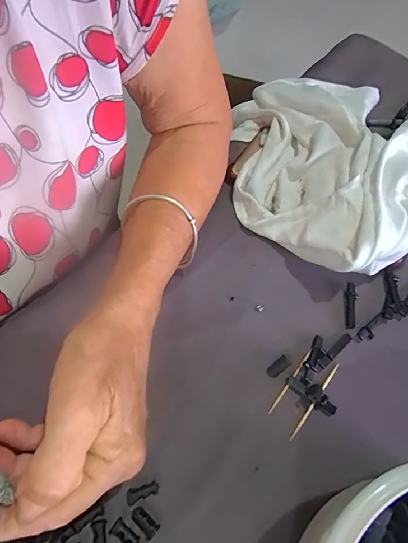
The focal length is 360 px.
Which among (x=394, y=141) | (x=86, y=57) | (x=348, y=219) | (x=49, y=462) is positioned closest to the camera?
(x=49, y=462)

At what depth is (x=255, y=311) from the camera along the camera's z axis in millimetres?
268

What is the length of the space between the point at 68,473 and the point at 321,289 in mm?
211

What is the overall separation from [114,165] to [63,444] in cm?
19.6

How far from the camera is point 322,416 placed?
0.24 metres

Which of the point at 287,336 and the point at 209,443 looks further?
the point at 287,336

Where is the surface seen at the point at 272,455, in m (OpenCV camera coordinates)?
(0.043, 0.116, 0.226)

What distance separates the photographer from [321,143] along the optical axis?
0.31m

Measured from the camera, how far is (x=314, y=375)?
0.25 metres

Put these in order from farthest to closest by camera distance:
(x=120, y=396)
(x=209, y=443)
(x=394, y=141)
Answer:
(x=394, y=141) → (x=209, y=443) → (x=120, y=396)

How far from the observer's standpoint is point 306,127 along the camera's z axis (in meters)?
0.32

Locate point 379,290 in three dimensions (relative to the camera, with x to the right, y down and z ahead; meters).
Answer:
(0.138, 0.015, 0.281)

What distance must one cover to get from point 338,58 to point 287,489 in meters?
0.43

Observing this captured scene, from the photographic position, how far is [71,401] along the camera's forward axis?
0.506ft

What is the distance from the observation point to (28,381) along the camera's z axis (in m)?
0.24

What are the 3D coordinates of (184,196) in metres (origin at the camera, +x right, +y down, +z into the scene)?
(-0.014, -0.053, 0.254)

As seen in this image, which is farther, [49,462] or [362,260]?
[362,260]

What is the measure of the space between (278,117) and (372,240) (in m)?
0.16

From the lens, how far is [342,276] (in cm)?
28.3

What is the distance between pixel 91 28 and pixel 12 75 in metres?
0.05

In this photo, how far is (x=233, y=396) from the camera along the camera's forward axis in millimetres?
241

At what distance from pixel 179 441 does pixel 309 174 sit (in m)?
0.23
